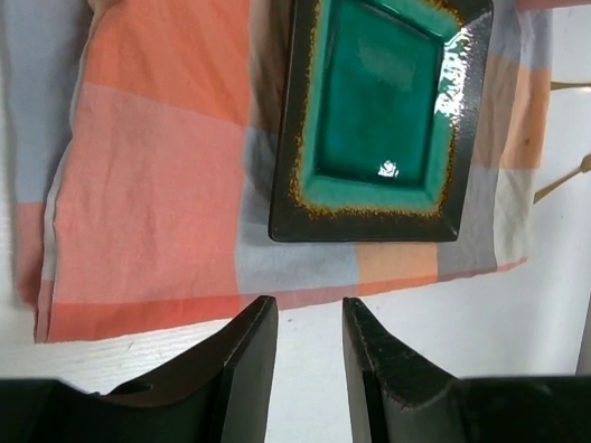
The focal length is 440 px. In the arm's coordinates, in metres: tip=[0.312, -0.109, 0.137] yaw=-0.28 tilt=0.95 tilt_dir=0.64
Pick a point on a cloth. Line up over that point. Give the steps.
Cloth: at (158, 244)
Spot straight below the gripper: (171, 255)
Gap right in the image ≈ -0.006 m
Gap up in the image ≈ 0.008 m
Image right, in the arm's axes = (cos(yaw), sin(yaw)) = (cos(-0.28), sin(-0.28)) = (0.961, -0.276)
Image up, in the arm's axes = (-sin(yaw), cos(yaw)) = (0.276, 0.961)
Move = gap right × image right + gap up × image up = -0.006 × (0.961, -0.276) + 0.008 × (0.276, 0.961) = (-0.004, 0.009) m
Goal = tip + move = (0.312, -0.109) + (-0.004, 0.009) = (0.308, -0.100) m
Distance to move = √((-0.004)² + 0.009²) = 0.010 m
Already lined up (within 0.02 m)? 0.010 < 0.02, so yes
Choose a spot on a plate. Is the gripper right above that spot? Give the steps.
Plate: at (386, 63)
Spot straight below the gripper: (171, 255)
Gap right in the image ≈ 0.165 m
Gap up in the image ≈ 0.122 m
Image right, in the arm's axes = (cos(yaw), sin(yaw)) = (cos(-0.28), sin(-0.28)) = (0.961, -0.276)
Image up, in the arm's axes = (-sin(yaw), cos(yaw)) = (0.276, 0.961)
Move = gap right × image right + gap up × image up = 0.165 × (0.961, -0.276) + 0.122 × (0.276, 0.961) = (0.192, 0.072) m
Goal = tip + move = (0.312, -0.109) + (0.192, 0.072) = (0.504, -0.037) m
Distance to move = √(0.192² + 0.072²) = 0.205 m
Lined up (within 0.02 m)? 0.205 ≥ 0.02, so no
